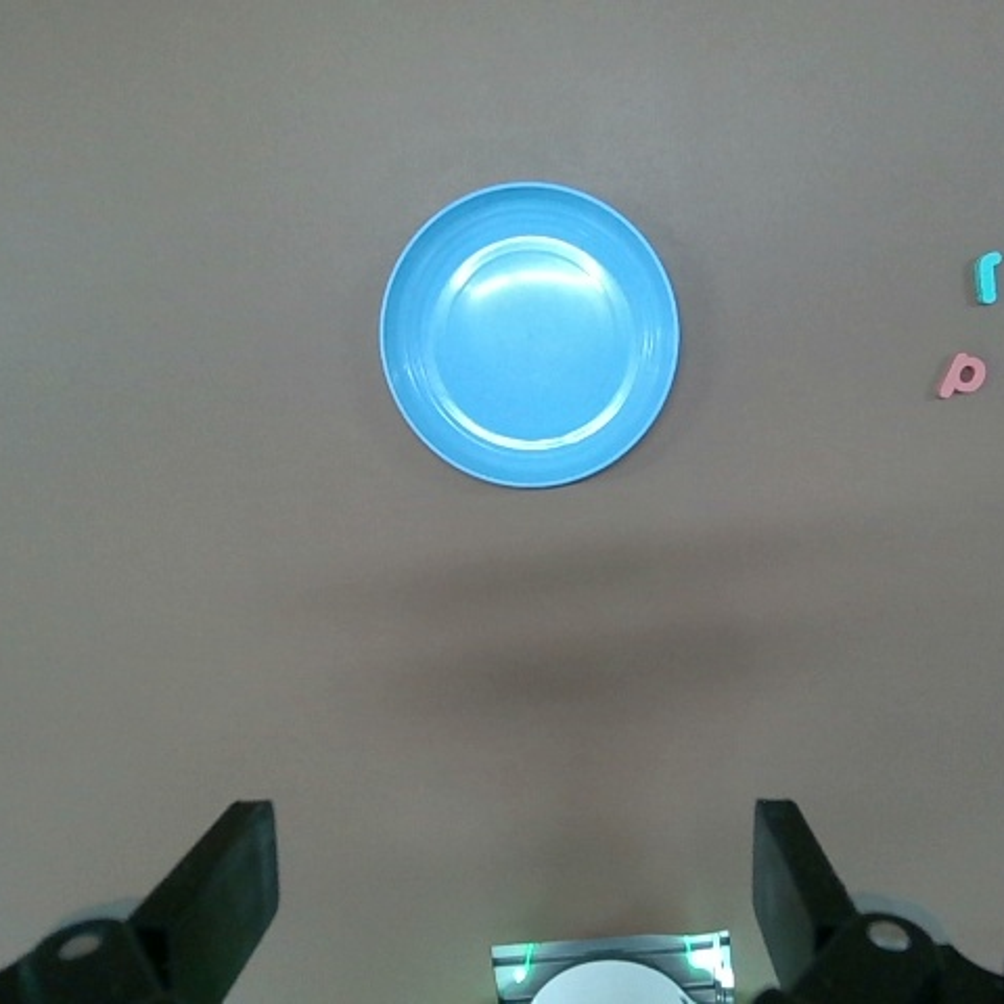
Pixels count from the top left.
The real width of the blue plate located at (528, 308) is roughly 20 cm.
The vector from the pink letter located at (965, 377) to the blue plate located at (528, 308) has a length of 31 cm.
The range from the camera to the pink letter located at (965, 377) is 56 cm.
